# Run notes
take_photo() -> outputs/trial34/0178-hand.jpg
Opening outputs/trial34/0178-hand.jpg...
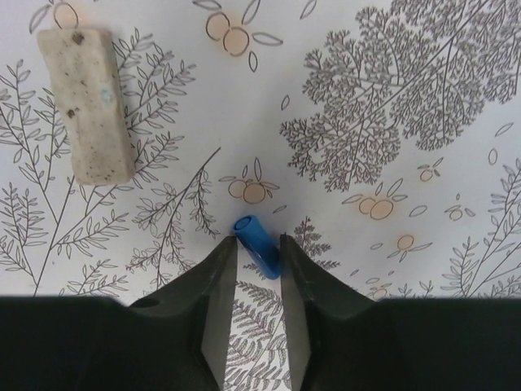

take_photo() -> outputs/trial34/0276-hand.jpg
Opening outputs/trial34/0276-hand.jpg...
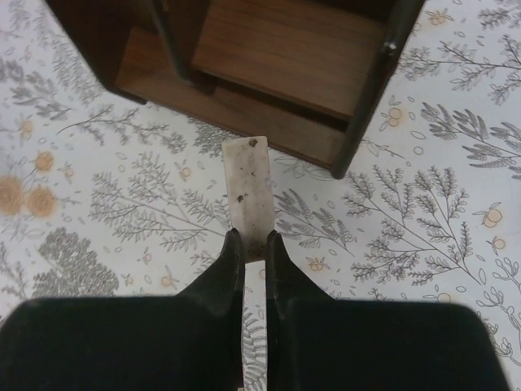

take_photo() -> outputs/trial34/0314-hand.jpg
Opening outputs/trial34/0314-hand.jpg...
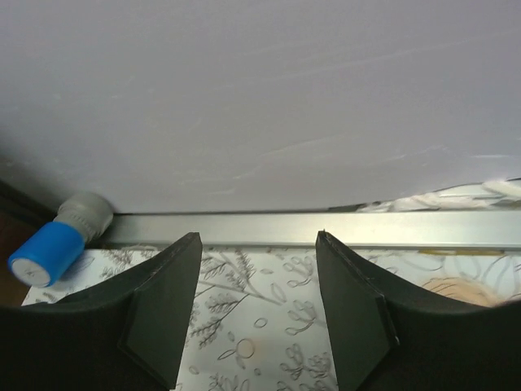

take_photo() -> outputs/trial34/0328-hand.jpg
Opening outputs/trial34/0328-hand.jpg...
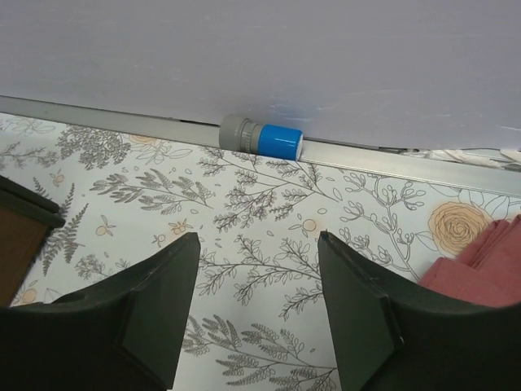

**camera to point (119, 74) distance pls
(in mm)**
279

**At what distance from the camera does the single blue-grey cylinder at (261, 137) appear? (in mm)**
252

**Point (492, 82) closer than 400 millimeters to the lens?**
yes

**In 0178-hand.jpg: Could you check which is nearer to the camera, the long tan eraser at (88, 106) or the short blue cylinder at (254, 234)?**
long tan eraser

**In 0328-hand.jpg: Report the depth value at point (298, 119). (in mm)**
261

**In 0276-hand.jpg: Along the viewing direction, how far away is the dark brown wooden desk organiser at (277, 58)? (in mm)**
168

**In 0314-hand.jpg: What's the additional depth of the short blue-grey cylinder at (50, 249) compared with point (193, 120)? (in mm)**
28

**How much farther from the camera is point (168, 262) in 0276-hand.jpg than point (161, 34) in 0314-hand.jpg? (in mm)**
152

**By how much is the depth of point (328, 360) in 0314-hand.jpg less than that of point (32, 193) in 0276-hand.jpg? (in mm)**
161

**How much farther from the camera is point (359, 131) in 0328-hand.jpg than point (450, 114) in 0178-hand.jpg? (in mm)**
123

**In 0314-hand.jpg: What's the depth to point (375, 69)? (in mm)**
128

